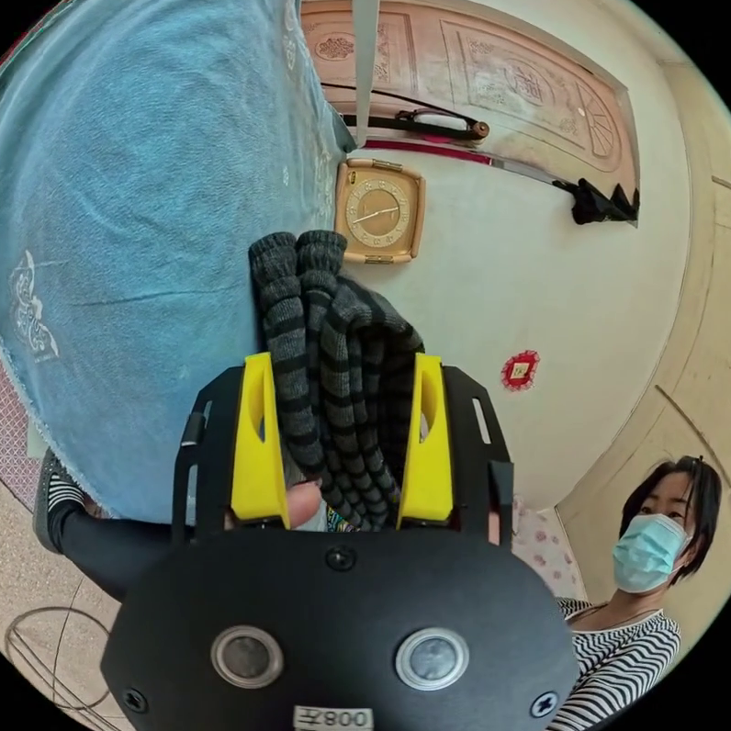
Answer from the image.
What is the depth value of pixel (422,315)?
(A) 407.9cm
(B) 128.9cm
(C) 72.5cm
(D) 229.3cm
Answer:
B
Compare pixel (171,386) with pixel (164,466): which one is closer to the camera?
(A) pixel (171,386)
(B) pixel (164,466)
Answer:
A
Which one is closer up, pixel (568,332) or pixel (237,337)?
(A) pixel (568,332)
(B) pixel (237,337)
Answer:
B
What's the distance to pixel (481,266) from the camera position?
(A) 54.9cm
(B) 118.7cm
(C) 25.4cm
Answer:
B
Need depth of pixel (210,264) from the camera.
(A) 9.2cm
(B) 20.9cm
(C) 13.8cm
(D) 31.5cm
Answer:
C
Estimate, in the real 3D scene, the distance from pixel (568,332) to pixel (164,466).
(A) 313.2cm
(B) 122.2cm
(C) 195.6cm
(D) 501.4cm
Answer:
C
